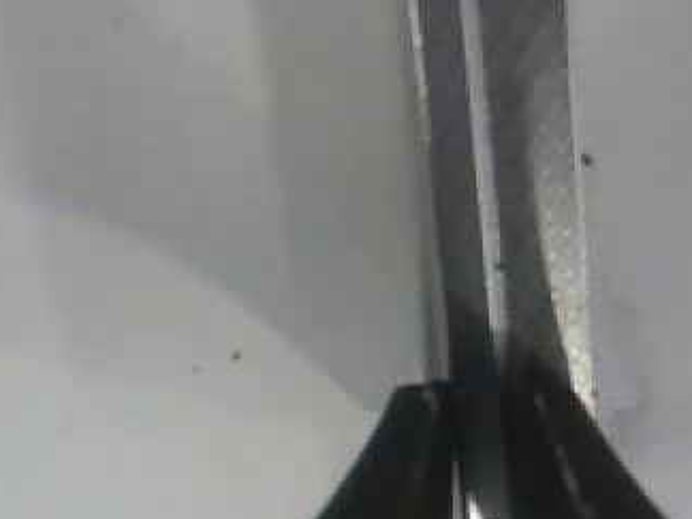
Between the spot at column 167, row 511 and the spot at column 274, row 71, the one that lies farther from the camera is the spot at column 167, row 511.
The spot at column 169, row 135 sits 13.1 cm from the camera.
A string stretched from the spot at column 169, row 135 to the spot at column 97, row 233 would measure 1.6 cm.
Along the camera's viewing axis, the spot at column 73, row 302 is 14.0 cm out.
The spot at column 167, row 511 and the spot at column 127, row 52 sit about 6.5 cm from each other.
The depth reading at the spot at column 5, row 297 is 14.0 cm.
